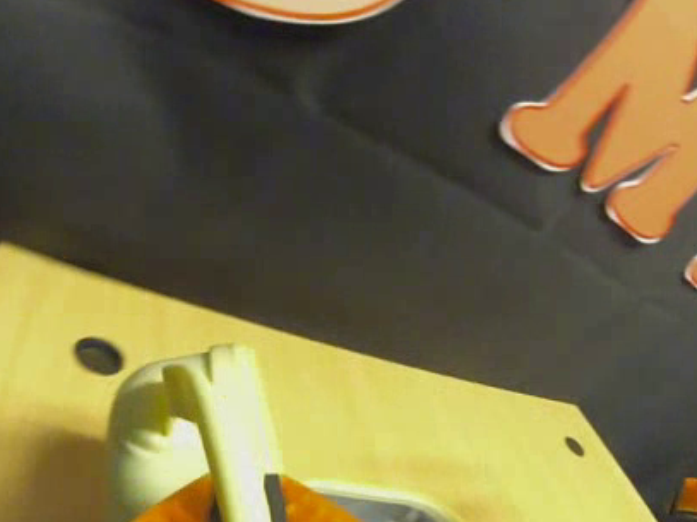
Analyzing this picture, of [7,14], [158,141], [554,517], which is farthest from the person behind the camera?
[554,517]

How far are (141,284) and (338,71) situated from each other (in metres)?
0.381

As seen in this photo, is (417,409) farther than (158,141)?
Yes

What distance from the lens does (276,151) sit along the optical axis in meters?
0.523

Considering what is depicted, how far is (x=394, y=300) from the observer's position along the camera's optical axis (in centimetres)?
71.7

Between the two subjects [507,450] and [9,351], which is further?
[507,450]

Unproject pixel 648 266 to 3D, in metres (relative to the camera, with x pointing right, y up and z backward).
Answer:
(0.456, -0.010, -0.740)

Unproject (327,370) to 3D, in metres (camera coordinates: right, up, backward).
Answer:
(-0.026, -0.174, -0.753)

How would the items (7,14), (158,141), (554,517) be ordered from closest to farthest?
(7,14) → (158,141) → (554,517)

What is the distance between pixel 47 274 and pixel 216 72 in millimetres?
354

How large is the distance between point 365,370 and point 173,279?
0.333 metres

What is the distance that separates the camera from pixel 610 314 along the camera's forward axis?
81.5 cm

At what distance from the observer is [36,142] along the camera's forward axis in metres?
0.458

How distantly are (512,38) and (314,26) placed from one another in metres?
0.188

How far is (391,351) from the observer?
810 mm

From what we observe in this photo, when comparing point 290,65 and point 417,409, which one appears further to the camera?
point 417,409

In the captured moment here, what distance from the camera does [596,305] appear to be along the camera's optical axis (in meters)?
0.791

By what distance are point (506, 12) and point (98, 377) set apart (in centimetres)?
56.8

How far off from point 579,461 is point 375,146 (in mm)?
766

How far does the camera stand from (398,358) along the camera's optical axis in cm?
82.5

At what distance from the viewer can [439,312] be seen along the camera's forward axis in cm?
75.0

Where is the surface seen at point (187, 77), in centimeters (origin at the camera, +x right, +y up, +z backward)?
(-13.9, 18.7, -44.8)

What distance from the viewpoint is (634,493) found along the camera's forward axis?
0.840 meters
